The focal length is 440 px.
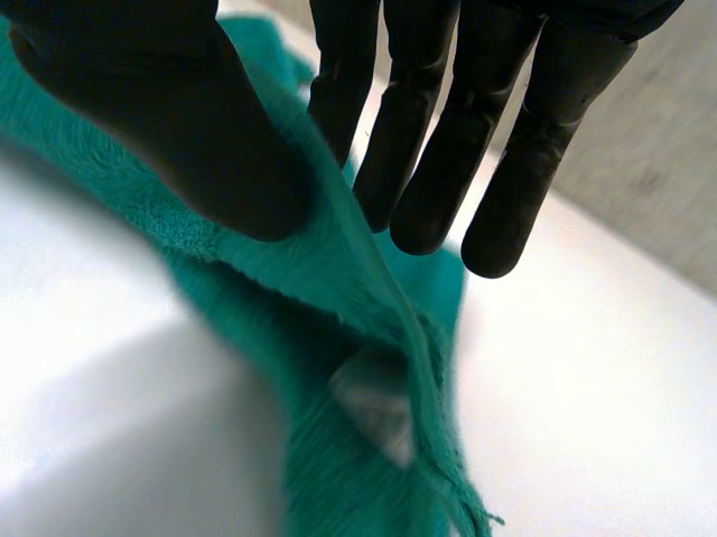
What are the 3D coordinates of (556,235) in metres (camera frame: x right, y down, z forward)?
(0.200, -0.029, 0.437)

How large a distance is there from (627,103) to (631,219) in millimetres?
141

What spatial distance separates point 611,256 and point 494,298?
0.898 ft

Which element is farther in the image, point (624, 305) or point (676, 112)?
point (676, 112)

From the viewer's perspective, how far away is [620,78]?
52.3 cm

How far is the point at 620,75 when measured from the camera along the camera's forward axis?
0.522m

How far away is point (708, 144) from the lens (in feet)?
1.611

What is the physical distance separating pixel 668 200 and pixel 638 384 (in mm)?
362

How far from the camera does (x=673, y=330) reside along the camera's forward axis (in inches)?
14.65

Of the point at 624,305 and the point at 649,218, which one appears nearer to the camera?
the point at 624,305

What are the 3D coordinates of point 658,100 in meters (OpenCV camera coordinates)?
(0.352, -0.192, 0.507)

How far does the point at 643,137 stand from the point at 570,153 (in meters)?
0.081

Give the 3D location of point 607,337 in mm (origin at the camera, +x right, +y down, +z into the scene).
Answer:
(173, 49, 299)

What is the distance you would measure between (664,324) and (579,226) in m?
0.169

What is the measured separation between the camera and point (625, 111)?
527 millimetres

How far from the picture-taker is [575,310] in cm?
30.9

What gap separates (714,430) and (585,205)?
1.229 ft

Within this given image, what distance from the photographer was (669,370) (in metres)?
0.300

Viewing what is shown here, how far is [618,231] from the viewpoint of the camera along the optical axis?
1.841 ft

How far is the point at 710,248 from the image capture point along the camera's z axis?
512 mm
